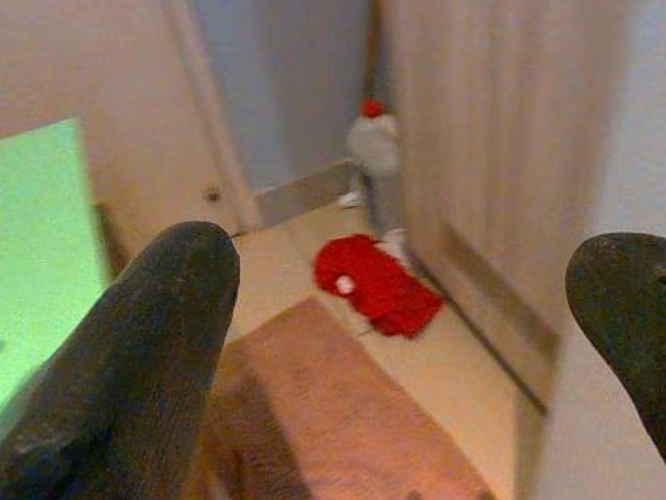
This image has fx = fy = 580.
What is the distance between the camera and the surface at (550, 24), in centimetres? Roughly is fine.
47cm.

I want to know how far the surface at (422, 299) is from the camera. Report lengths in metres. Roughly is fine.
Looks like 1.00m.

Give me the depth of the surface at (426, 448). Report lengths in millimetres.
838mm or so.

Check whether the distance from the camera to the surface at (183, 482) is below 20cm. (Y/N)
Y

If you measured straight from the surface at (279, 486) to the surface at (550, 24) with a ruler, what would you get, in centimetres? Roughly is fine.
I'd say 70cm.

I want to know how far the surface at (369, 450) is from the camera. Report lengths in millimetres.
854mm from the camera.

